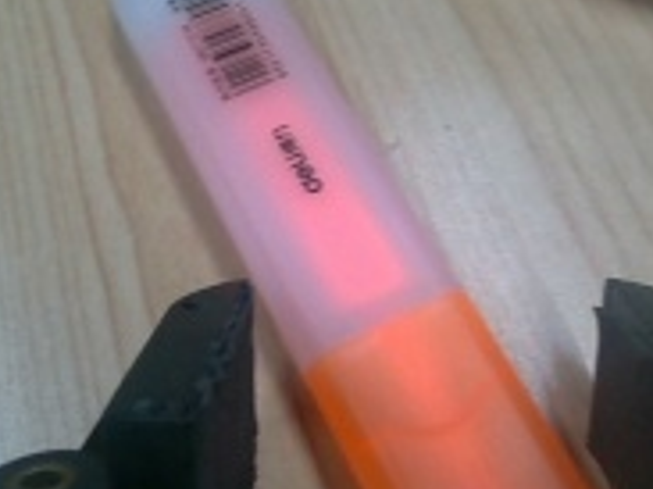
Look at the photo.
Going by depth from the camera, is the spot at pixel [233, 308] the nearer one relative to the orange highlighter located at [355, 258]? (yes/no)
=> Yes
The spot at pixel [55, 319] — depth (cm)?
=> About 11.8 cm
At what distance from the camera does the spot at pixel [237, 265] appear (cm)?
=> About 12.1 cm
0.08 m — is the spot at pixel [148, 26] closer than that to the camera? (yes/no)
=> No
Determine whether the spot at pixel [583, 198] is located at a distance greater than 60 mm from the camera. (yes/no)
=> Yes
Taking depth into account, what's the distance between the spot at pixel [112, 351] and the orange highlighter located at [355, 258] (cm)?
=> About 3.9 cm
